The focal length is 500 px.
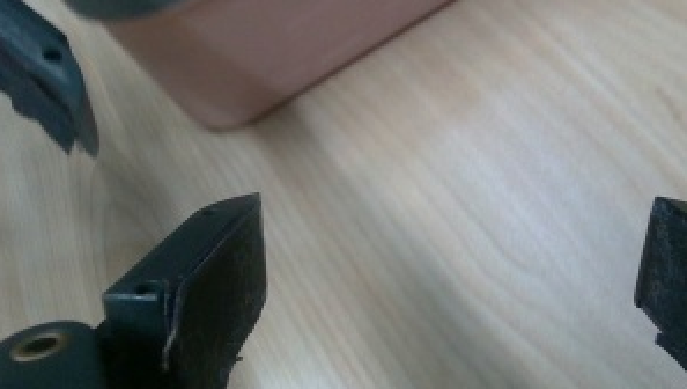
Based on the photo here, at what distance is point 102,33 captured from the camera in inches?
12.38

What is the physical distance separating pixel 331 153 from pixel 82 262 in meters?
0.117

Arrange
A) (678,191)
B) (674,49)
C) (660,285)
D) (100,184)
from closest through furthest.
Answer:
(660,285)
(678,191)
(674,49)
(100,184)

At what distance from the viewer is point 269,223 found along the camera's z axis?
0.709ft

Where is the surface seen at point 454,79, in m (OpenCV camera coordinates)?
(0.052, -0.053, 0.230)

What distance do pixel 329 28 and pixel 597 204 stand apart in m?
0.137

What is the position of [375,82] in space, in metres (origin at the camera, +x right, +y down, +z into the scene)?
(0.016, -0.054, 0.242)

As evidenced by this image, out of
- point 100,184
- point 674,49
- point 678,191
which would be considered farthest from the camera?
point 100,184

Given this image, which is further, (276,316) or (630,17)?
(630,17)

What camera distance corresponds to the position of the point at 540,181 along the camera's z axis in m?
0.192

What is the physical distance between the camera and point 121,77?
28.9cm

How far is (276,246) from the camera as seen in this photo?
0.686ft

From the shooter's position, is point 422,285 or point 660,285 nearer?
point 660,285

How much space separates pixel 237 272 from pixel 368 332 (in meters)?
0.104

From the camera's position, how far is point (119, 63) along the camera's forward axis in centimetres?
29.6

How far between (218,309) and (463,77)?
0.601 ft

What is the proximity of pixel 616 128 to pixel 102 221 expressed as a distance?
22.7 centimetres

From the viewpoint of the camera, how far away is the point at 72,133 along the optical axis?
0.112 meters

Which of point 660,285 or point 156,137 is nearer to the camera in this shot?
point 660,285

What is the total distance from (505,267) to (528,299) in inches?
0.57

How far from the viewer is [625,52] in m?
0.214

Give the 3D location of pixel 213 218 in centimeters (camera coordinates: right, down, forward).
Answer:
(-2.2, 0.4, 9.0)

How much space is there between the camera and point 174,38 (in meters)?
0.195
